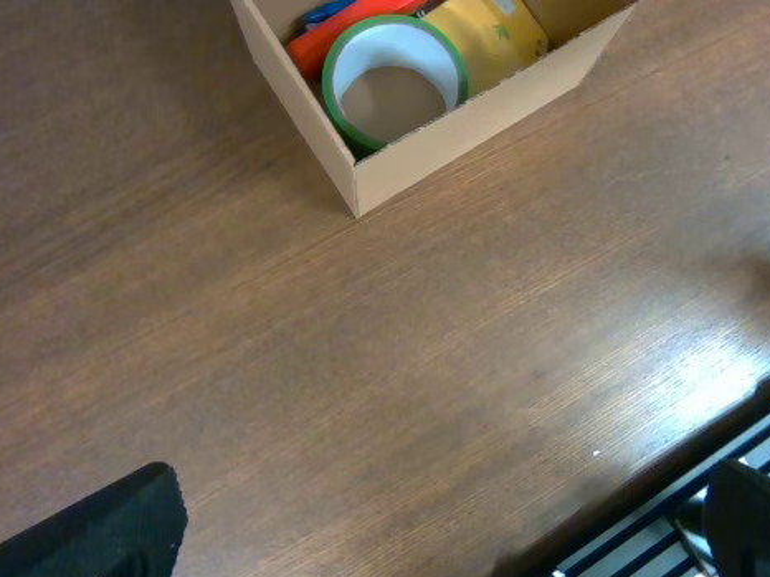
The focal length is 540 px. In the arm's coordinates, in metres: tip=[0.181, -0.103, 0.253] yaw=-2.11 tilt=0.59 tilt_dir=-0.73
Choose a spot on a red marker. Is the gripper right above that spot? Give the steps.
Red marker: at (308, 50)
Going straight down, the gripper lands at: (398, 396)
Gap right in the picture ≈ -0.065 m
Gap up in the picture ≈ 0.219 m
Picture right, in the arm's axes = (cos(yaw), sin(yaw)) = (cos(-2.11), sin(-2.11)) = (-0.513, -0.858)
Picture up, in the arm's axes = (-sin(yaw), cos(yaw)) = (0.858, -0.513)
Move = gap right × picture right + gap up × picture up = -0.065 × (-0.513, -0.858) + 0.219 × (0.858, -0.513) = (0.221, -0.057) m
Target = tip + move = (0.181, -0.103) + (0.221, -0.057) = (0.402, -0.160) m
Distance to move = √(0.221² + (-0.057)²) = 0.228 m
Lined up (within 0.02 m)? 0.228 ≥ 0.02, so no
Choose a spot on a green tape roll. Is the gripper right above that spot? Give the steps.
Green tape roll: at (392, 40)
Going straight down, the gripper lands at: (398, 396)
Gap right in the picture ≈ -0.011 m
Gap up in the picture ≈ 0.227 m
Picture right, in the arm's axes = (cos(yaw), sin(yaw)) = (cos(-2.11), sin(-2.11)) = (-0.513, -0.858)
Picture up, in the arm's axes = (-sin(yaw), cos(yaw)) = (0.858, -0.513)
Move = gap right × picture right + gap up × picture up = -0.011 × (-0.513, -0.858) + 0.227 × (0.858, -0.513) = (0.200, -0.107) m
Target = tip + move = (0.181, -0.103) + (0.200, -0.107) = (0.381, -0.210) m
Distance to move = √(0.200² + (-0.107)²) = 0.227 m
Lined up (within 0.02 m)? 0.227 ≥ 0.02, so no
